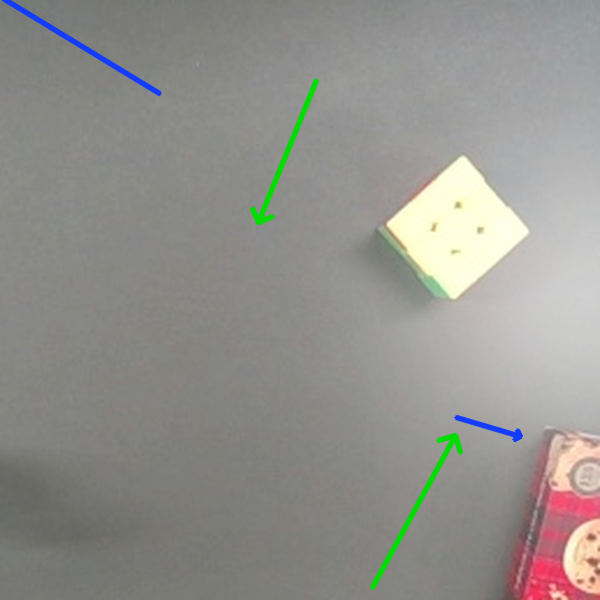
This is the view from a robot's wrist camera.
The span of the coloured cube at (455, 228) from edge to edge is 6 cm.
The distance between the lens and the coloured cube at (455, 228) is 49 cm.
